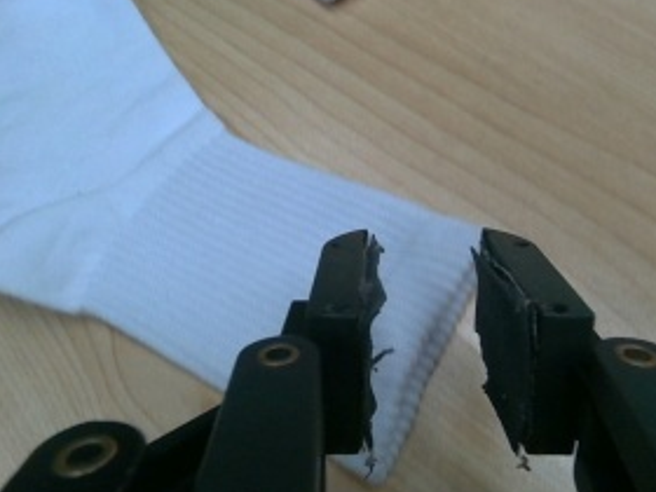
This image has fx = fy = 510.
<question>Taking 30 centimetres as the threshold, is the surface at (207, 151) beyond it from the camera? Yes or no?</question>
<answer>no</answer>
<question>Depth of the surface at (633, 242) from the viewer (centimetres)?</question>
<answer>~13.5 centimetres</answer>
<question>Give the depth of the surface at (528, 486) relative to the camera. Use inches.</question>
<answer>~4.6 inches</answer>
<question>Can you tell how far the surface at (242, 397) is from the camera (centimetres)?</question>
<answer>~6.3 centimetres</answer>
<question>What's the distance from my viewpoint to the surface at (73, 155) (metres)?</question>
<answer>~0.194 metres</answer>
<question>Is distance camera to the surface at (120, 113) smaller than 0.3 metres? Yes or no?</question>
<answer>yes</answer>
